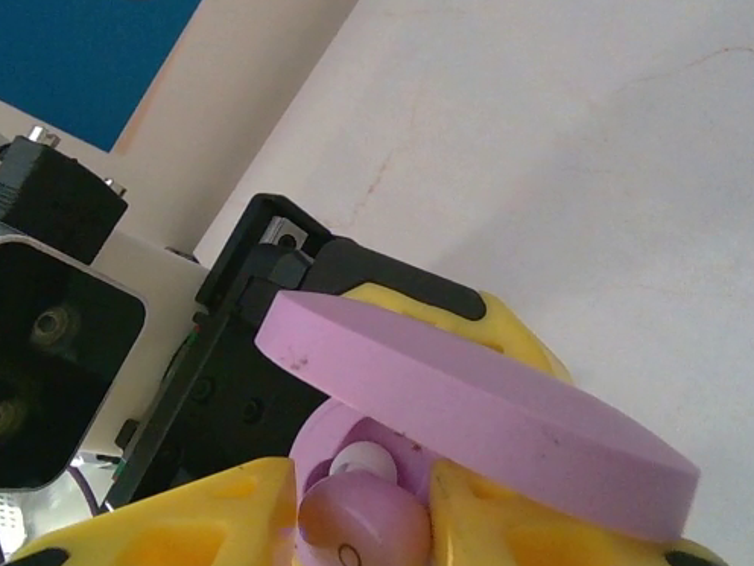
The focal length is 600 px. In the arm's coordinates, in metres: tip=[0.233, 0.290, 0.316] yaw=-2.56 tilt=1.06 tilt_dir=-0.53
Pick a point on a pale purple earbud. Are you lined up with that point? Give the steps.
Pale purple earbud: pixel (365, 527)
Going straight down, the gripper lands at: (362, 486)
Gap right in the picture ≈ 0.006 m
Gap up in the picture ≈ -0.006 m
Picture right, in the arm's axes = (cos(yaw), sin(yaw)) = (cos(-2.56), sin(-2.56)) = (-0.836, -0.549)
Picture up, in the arm's axes = (-sin(yaw), cos(yaw)) = (0.549, -0.836)
Move = gap right × picture right + gap up × picture up = 0.006 × (-0.836, -0.549) + (-0.006) × (0.549, -0.836) = (-0.008, 0.002) m
Target = tip + move = (0.233, 0.290) + (-0.008, 0.002) = (0.225, 0.292) m
Distance to move = √((-0.008)² + 0.002²) = 0.008 m
Lined up (within 0.02 m)? 0.008 < 0.02, so yes
